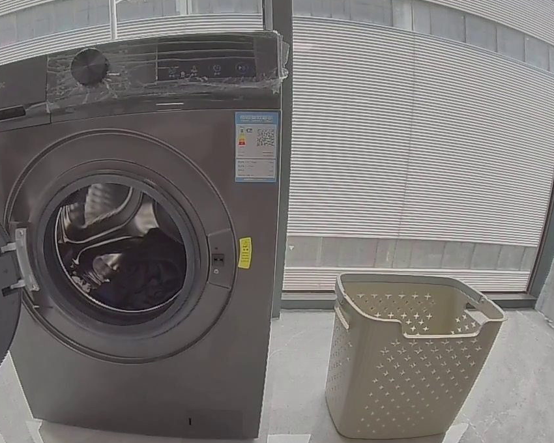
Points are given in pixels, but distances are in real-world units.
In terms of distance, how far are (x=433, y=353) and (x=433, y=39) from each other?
3.915 ft

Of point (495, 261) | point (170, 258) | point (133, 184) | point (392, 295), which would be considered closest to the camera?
point (133, 184)

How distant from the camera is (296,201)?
1351 mm

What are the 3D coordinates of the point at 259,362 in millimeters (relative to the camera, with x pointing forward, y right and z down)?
(634, -28, 276)

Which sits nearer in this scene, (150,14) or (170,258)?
(170,258)

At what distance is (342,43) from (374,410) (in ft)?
3.916

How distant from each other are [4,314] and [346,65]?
1.316 meters

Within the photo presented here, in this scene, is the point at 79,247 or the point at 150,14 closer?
the point at 79,247

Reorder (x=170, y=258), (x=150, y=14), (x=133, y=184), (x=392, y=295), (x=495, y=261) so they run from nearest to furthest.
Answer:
(x=133, y=184) < (x=170, y=258) < (x=392, y=295) < (x=150, y=14) < (x=495, y=261)

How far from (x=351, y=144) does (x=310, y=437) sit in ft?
3.372

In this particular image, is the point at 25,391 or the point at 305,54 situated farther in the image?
the point at 305,54

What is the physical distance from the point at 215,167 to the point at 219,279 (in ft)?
0.641

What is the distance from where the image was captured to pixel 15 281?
493 millimetres

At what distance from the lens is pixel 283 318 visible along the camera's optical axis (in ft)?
4.374

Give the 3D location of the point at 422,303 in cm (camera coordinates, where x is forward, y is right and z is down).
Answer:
(92.3, 41.1, 21.3)

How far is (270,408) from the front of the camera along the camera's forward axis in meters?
0.822

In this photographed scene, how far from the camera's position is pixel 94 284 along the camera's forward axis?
0.611 meters

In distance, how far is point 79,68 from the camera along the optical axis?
461 millimetres

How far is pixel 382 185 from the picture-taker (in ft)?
4.587

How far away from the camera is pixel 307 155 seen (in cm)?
131.7

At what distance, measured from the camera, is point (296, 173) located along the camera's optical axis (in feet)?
4.348

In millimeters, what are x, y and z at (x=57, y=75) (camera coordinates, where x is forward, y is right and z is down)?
(463, -335, -254)

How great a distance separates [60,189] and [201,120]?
27.0 cm
